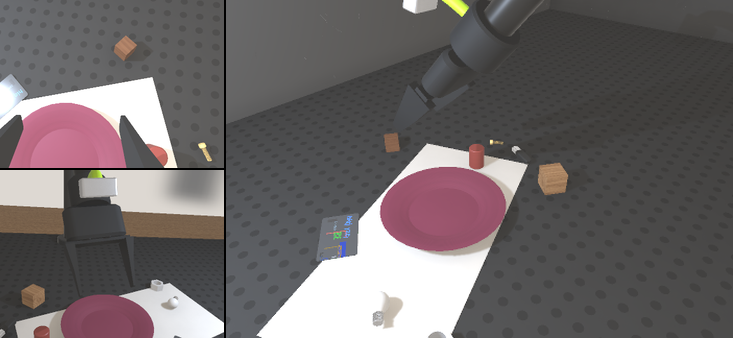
Q: Where along the depth axis is the cylinder at (159, 154), counting from the camera, in cm? Tell me briefly.
A: Roughly 23.0 cm from the viewpoint.
Q: Where along the depth axis is the bolt at (205, 151), counting from the camera, in cm? Tell me briefly.
A: Roughly 26.9 cm from the viewpoint.
Q: Where along the depth axis is the block at (124, 48), counting from the camera, in cm? Tell me briefly.
A: Roughly 28.2 cm from the viewpoint.
Q: Where along the depth axis is the plate at (67, 152), counting from the camera, in cm? Tell me briefly.
A: Roughly 25.1 cm from the viewpoint.
Q: Where along the depth axis is the card at (0, 100), counting from the camera, in cm? Tell me briefly.
A: Roughly 26.5 cm from the viewpoint.
